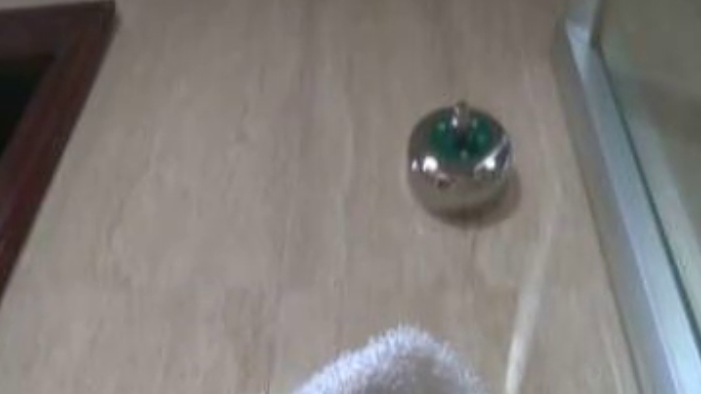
the chrome wall hook est. width (cm)	8.2
